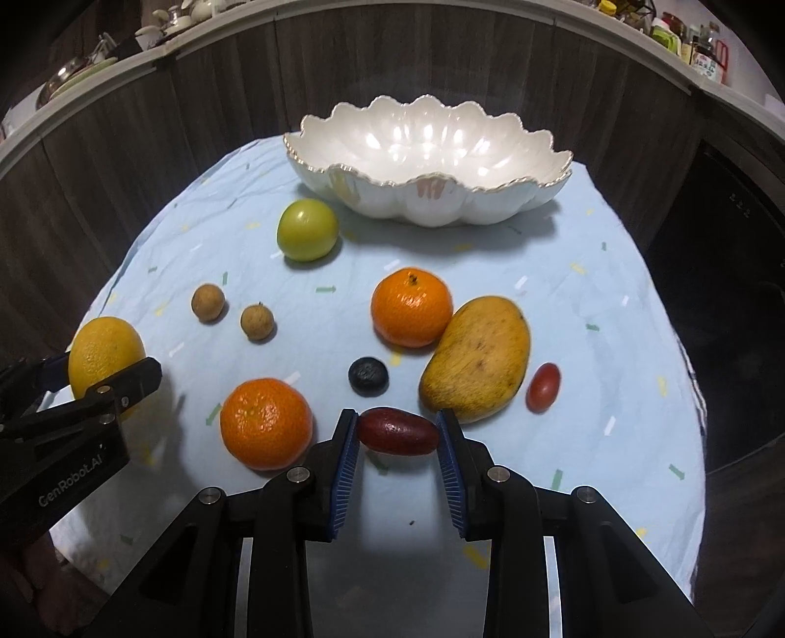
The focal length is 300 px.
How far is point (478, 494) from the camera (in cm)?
6.7
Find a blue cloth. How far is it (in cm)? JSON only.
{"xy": [613, 305], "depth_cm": 19.4}
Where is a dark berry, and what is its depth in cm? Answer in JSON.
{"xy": [368, 375], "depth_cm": 15.5}
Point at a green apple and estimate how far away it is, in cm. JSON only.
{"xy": [307, 229], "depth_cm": 19.4}
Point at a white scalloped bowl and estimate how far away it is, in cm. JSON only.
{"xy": [427, 194], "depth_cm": 17.9}
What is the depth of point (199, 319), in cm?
18.7
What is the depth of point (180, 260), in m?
0.224
